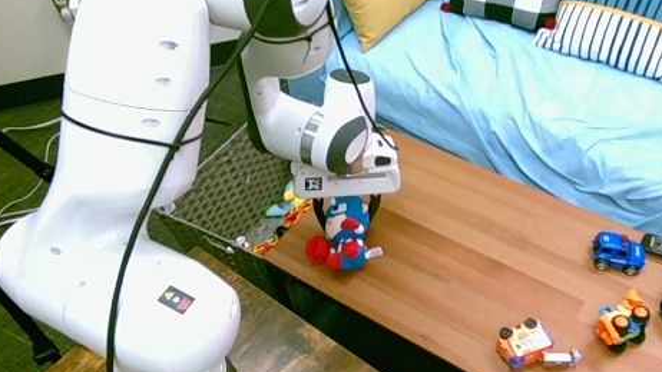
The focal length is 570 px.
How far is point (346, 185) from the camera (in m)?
1.07
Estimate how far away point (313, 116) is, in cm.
88.2
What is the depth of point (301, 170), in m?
1.02
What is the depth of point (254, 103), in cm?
84.1
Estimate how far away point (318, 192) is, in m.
1.06
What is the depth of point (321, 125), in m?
0.87
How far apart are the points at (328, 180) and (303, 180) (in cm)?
4.7
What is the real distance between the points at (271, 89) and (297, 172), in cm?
21.9
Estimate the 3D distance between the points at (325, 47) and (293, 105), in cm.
22.5
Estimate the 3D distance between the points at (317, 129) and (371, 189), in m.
0.24
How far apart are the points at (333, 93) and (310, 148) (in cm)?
9.7
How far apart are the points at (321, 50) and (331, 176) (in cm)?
38.8
